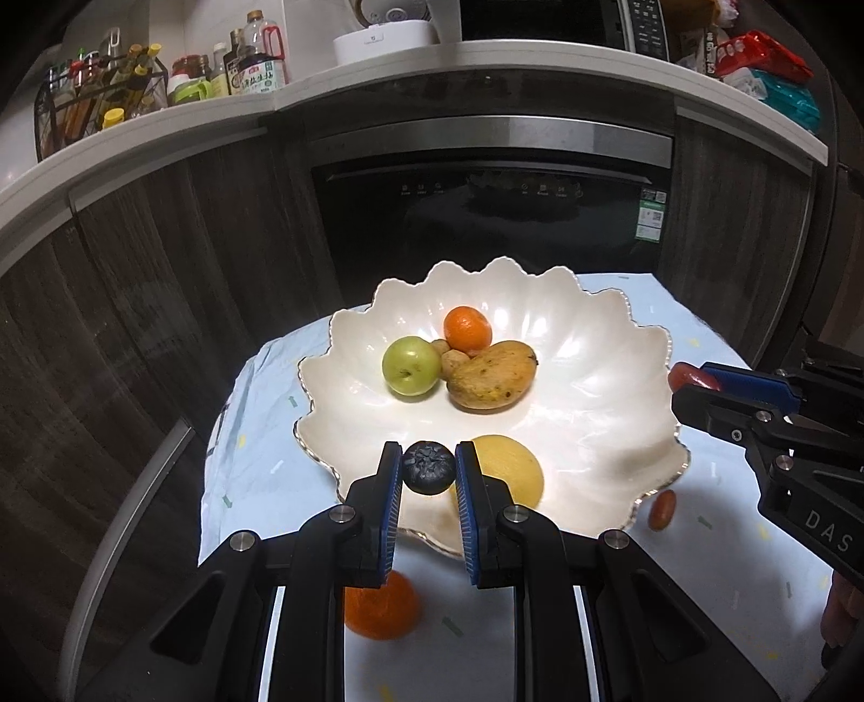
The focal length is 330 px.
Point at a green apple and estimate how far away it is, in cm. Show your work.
Location: (411, 366)
Edges: (412, 336), (412, 397)
Span in the image = 397 − 336 = 61 px
Actual span ≈ 4.9 cm
Distance from the camera = focal length × actual span / span in the image = 330 × 4.9 / 61 = 26.5 cm
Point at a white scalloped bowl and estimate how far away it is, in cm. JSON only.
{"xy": [605, 432], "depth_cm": 22.6}
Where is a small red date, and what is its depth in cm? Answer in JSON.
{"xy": [662, 509], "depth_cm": 16.9}
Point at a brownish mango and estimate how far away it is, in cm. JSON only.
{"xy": [493, 376], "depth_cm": 24.6}
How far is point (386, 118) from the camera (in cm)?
39.8
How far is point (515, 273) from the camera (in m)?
0.319
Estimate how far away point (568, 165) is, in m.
0.383
